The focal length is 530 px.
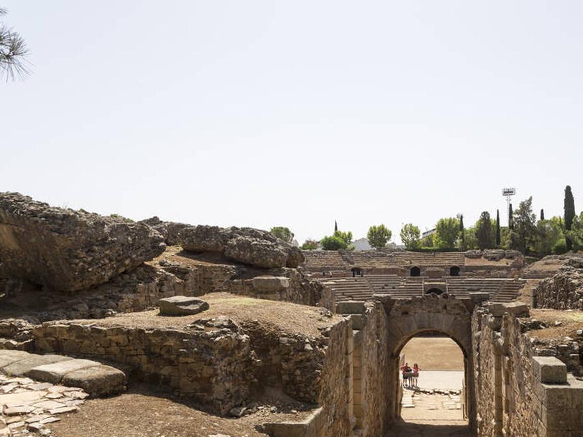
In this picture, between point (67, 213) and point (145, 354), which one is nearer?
point (145, 354)

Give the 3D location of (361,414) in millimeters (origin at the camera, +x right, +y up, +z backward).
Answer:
(1544, -4326, -11489)

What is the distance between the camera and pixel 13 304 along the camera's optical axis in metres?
11.4

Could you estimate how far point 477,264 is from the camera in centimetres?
4521

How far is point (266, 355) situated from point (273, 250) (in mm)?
9201

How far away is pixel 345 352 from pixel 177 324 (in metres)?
4.31

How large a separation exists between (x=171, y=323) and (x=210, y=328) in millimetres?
635

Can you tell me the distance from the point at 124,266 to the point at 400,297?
10.1 metres

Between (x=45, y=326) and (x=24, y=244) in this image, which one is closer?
(x=45, y=326)

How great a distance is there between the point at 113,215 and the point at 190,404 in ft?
26.8

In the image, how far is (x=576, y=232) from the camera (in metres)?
50.2

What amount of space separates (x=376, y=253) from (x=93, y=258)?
41.4m

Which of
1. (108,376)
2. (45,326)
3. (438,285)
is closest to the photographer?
(108,376)

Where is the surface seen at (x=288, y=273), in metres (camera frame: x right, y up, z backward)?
(-0.07, -1.81, -17.47)

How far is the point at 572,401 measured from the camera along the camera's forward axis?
6515 mm

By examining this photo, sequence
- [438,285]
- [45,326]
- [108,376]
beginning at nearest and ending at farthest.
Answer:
[108,376]
[45,326]
[438,285]

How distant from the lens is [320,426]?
306 inches

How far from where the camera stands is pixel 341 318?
1138 centimetres

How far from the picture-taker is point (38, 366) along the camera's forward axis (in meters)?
7.11

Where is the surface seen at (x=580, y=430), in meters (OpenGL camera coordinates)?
(3.68, -2.71, -6.44)

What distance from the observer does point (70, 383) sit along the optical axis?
6718 mm

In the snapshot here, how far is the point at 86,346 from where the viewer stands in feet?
26.1
